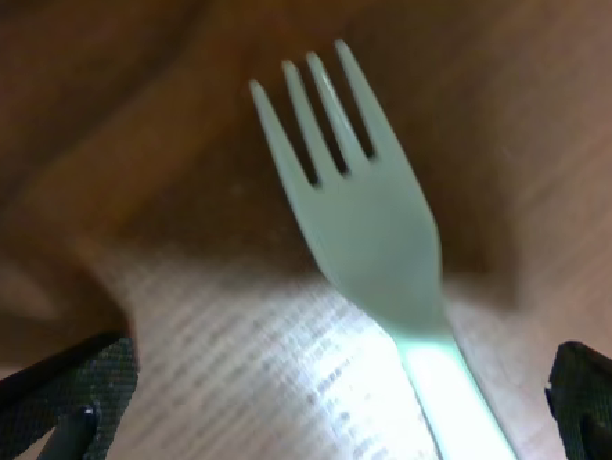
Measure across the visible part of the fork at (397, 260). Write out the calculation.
Physical span ≈ 2.4 cm
Endpoints: (337, 287), (438, 242)
Span in pixels = √((438 - 337)² + (287 - 242)²) = 111 px
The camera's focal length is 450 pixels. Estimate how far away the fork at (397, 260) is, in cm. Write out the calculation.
Depth = focal length · physical span / span in pixels = 450 · 2.4 / 111 = 9.7 cm
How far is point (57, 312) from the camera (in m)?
0.093
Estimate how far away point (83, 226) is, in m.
0.089
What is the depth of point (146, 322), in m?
0.096
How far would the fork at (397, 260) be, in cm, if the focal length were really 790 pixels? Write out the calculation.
Depth = focal length · physical span / span in pixels = 790 · 2.4 / 111 = 17.1 cm
